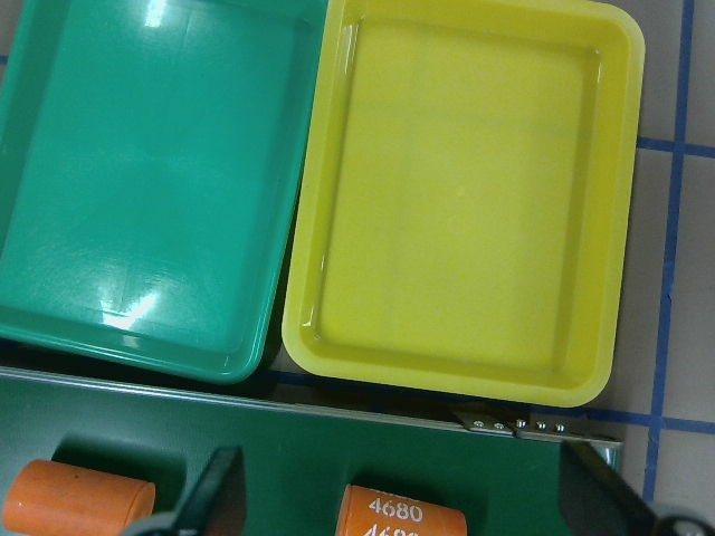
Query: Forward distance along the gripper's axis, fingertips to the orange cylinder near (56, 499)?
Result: Roughly 16.7 centimeters.
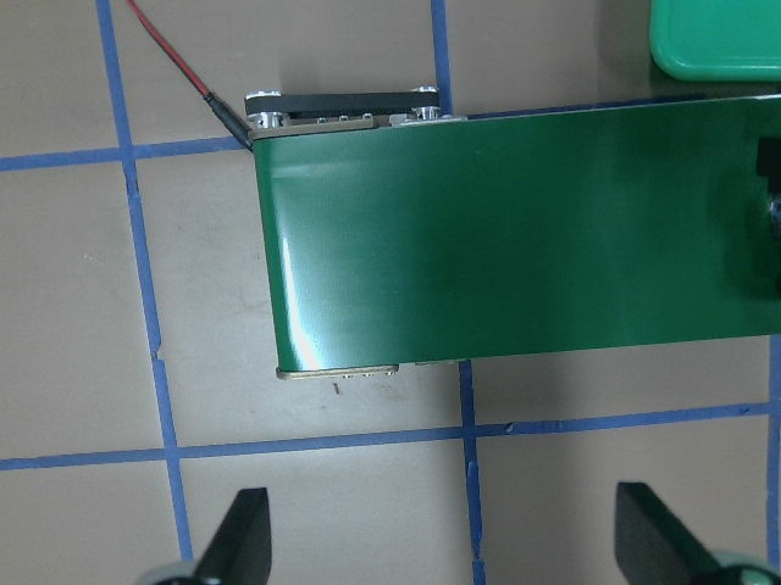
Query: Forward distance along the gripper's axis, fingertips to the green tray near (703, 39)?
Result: Roughly 26.6 centimeters.
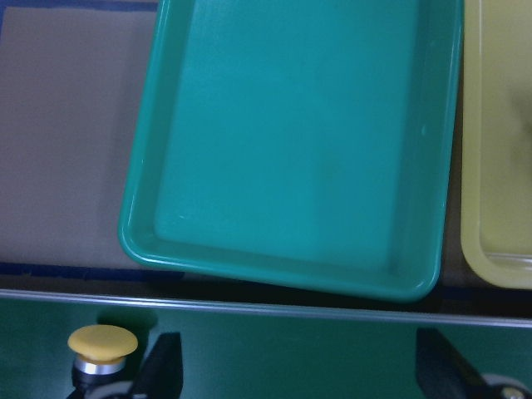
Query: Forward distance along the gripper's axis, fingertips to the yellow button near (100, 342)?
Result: Roughly 8.1 centimeters.
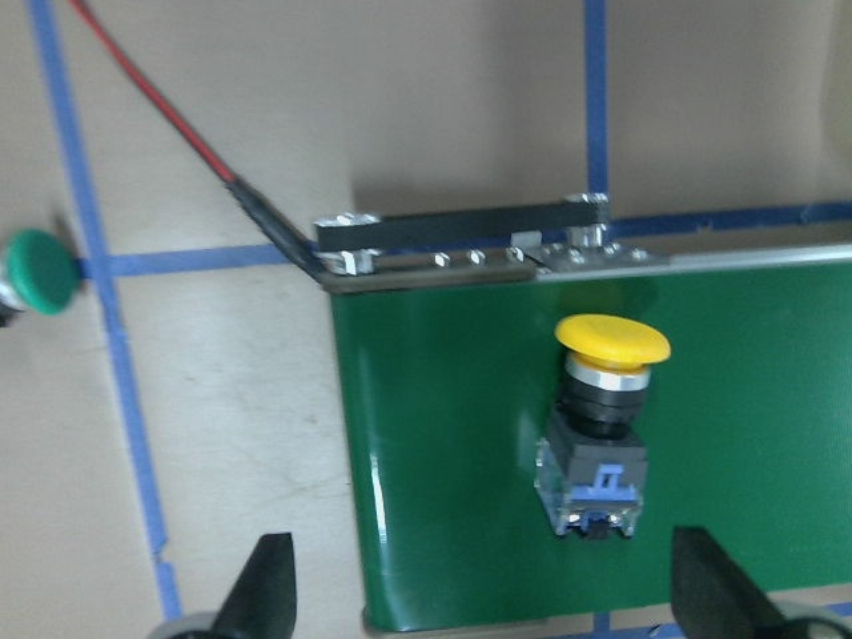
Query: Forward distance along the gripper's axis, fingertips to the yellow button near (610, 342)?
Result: Roughly 6.9 centimeters.
